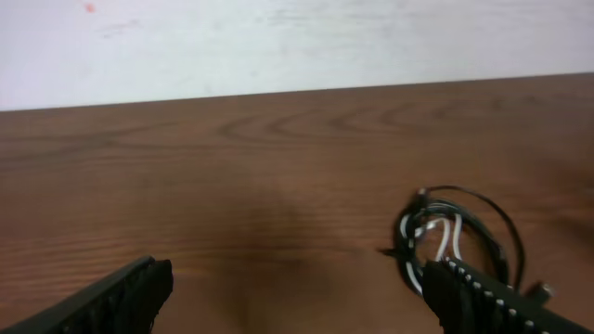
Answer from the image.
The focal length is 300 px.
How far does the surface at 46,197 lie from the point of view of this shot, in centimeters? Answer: 41.3cm
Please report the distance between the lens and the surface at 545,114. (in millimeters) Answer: 587mm
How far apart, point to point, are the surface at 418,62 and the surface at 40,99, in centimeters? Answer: 70.1cm
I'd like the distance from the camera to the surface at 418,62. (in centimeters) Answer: 59.9cm
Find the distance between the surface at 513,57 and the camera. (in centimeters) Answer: 62.9cm
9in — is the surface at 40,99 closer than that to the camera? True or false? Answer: False
